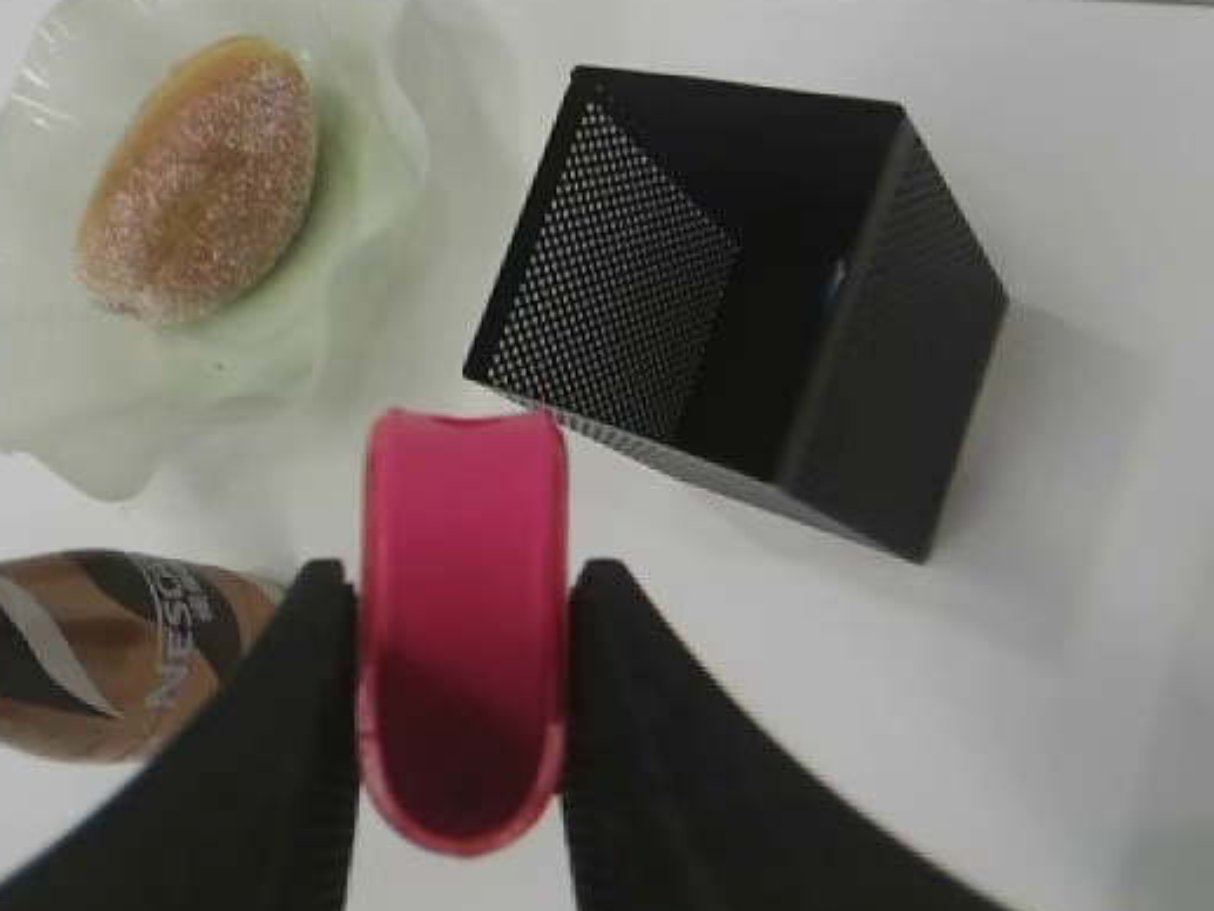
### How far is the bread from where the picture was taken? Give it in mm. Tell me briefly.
Around 388 mm.

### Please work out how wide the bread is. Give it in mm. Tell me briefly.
The bread: about 65 mm.

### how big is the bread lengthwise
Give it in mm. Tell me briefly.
108 mm, roughly.

